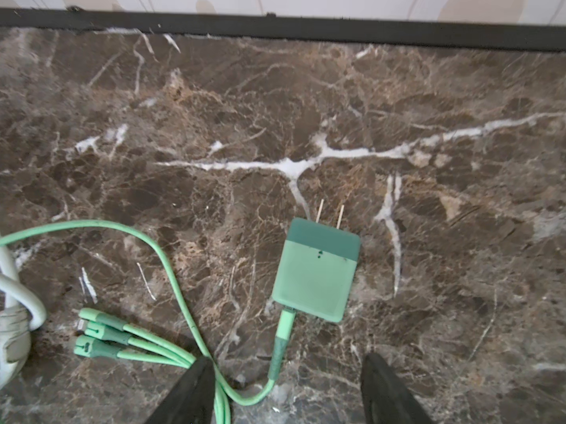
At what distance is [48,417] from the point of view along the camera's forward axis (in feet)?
0.568

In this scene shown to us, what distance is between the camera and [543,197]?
159 millimetres

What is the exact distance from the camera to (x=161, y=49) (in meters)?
0.217

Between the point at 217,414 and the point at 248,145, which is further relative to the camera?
the point at 248,145

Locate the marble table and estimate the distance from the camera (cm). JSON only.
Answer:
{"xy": [485, 189], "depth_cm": 16.5}

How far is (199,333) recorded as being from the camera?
0.169 m

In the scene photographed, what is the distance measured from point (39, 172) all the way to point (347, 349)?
0.836 ft

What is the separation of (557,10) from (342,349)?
27.1 centimetres

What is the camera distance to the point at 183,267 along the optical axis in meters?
0.180

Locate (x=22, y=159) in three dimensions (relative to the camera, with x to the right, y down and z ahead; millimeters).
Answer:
(-204, -39, 213)

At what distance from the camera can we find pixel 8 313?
166mm

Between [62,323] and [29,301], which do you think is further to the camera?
[62,323]

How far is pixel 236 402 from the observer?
16.0cm

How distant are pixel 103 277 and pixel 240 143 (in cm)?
13.0

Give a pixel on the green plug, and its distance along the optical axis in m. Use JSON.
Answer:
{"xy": [313, 270], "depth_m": 0.142}

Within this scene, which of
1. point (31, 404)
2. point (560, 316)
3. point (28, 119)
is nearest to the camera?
point (560, 316)

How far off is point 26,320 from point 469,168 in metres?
0.300

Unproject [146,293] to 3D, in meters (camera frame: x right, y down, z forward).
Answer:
(-0.091, 0.051, 0.180)

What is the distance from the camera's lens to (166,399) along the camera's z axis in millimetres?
71
